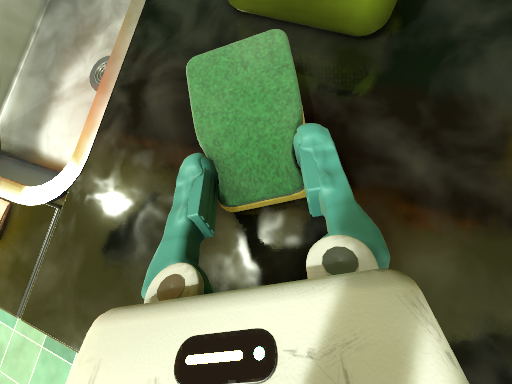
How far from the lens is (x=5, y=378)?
1.17 m

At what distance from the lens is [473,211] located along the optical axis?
0.414 ft

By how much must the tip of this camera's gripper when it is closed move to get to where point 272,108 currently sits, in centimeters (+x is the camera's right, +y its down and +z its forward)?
(0.9, -2.5, -0.1)

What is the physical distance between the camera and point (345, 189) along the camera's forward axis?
0.08 m

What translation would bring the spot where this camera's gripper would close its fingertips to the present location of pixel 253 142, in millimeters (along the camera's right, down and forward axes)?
(-1, -8, 0)

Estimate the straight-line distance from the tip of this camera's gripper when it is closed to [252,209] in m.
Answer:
0.04

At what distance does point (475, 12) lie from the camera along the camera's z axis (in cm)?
14.1

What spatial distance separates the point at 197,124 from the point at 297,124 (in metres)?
0.05

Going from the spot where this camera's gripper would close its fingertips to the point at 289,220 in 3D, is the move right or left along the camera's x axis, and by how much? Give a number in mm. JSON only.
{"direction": "right", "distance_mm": 21}

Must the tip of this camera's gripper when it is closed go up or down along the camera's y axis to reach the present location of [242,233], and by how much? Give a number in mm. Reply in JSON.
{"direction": "down", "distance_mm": 43}

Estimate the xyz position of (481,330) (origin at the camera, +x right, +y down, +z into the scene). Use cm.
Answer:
(11.1, 6.8, 11.8)

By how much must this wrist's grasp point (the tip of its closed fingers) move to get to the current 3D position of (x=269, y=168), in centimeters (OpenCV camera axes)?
(0.7, 0.5, -0.4)

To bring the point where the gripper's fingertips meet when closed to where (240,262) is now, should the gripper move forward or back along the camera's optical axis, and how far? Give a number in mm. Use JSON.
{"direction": "forward", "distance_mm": 27}

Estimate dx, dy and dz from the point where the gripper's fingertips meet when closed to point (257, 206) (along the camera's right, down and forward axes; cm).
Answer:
(0.2, 2.5, 1.8)

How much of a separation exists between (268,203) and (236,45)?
0.09 m

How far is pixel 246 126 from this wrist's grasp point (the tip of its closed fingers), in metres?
0.02

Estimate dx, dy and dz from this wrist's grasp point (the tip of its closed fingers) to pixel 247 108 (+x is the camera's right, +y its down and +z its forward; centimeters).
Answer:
(-0.4, -2.7, 0.3)

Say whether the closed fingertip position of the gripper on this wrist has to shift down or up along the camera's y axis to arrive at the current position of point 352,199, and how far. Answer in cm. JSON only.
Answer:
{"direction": "down", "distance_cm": 1.9}

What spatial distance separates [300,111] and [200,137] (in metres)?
0.05

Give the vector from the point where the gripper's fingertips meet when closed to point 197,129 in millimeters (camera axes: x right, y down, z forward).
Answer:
(-31, -16, 6)
